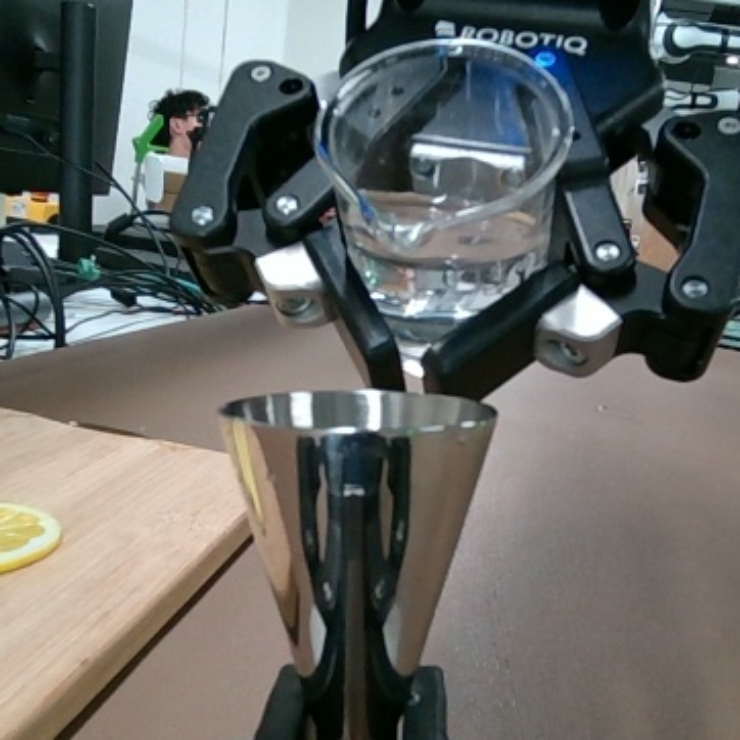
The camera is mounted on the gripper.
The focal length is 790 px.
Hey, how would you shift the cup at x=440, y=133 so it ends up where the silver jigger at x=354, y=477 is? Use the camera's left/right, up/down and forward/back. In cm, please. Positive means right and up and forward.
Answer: [-1.5, -7.8, -8.7]
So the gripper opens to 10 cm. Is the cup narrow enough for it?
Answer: yes
